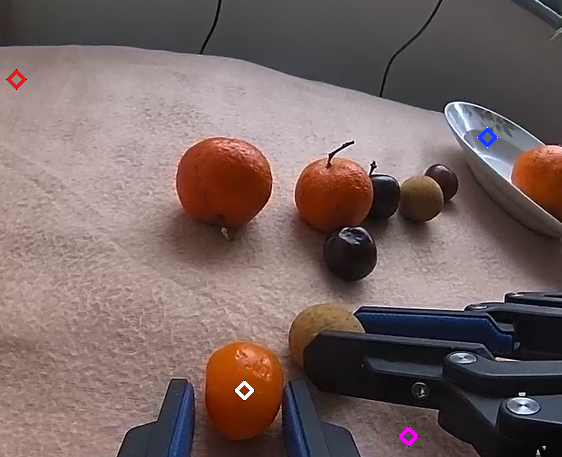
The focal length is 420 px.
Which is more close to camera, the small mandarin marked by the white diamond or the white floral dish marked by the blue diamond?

the small mandarin

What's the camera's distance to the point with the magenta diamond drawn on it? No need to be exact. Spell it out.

thirteen centimetres

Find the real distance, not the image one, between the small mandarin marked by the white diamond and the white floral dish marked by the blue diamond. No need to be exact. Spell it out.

thirty-five centimetres

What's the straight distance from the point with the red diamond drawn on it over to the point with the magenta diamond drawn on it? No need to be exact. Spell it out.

thirty-one centimetres

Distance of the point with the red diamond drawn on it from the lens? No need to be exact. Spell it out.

twenty-four centimetres

